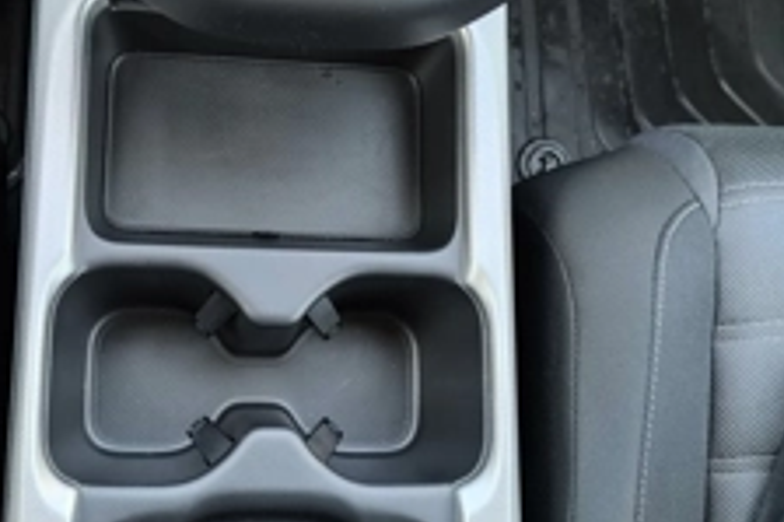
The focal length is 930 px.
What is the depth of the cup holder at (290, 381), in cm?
47.4
